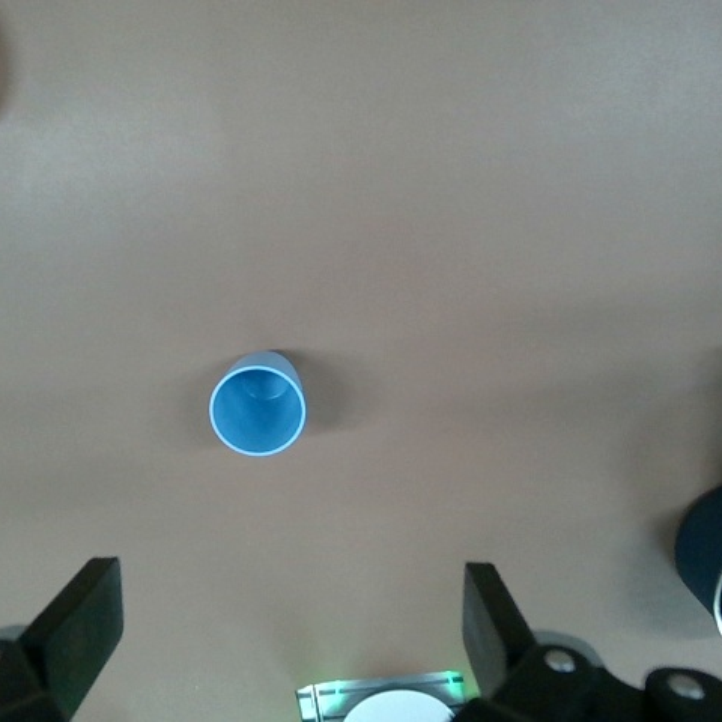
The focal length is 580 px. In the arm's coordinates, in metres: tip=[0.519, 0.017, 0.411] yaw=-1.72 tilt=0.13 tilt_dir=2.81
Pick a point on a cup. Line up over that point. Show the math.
Cup: at (257, 405)
Where the gripper would land: (329, 322)
Gap right in the picture ≈ -0.071 m
Gap up in the picture ≈ -0.077 m
Picture right, in the arm's axes = (cos(yaw), sin(yaw)) = (cos(-1.72), sin(-1.72)) = (-0.149, -0.989)
Picture up, in the arm's axes = (-sin(yaw), cos(yaw)) = (0.989, -0.149)
Move = gap right × picture right + gap up × picture up = -0.071 × (-0.149, -0.989) + (-0.077) × (0.989, -0.149) = (-0.066, 0.082) m
Target = tip + move = (0.519, 0.017) + (-0.066, 0.082) = (0.453, 0.099) m
Distance to move = √((-0.066)² + 0.082²) = 0.105 m
Lined up before moving (within 0.02 m)? 0.105 ≥ 0.02, so no
